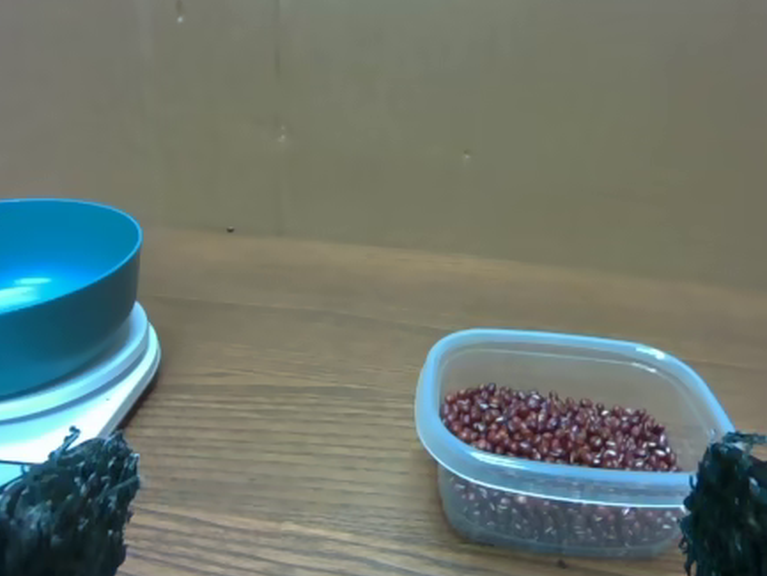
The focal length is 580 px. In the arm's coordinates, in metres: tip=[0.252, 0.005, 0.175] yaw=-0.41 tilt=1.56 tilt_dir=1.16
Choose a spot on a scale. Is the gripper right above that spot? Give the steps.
Scale: at (119, 369)
Where the gripper would land: below the image
Offset right in the image ≈ -0.173 m
Offset up in the image ≈ 0.217 m
Image right, in the arm's axes = (cos(yaw), sin(yaw)) = (cos(-0.41), sin(-0.41)) = (0.917, -0.399)
Image up, in the arm's axes = (-sin(yaw), cos(yaw)) = (0.399, 0.917)
Move = offset right × image right + offset up × image up = -0.173 × (0.917, -0.399) + 0.217 × (0.399, 0.917) = (-0.072, 0.268) m
Target = tip + move = (0.252, 0.005) + (-0.072, 0.268) = (0.180, 0.273) m
Length of the move = √((-0.072)² + 0.268²) = 0.278 m
Lined up (within 0.02 m)? 0.278 ≥ 0.02, so no
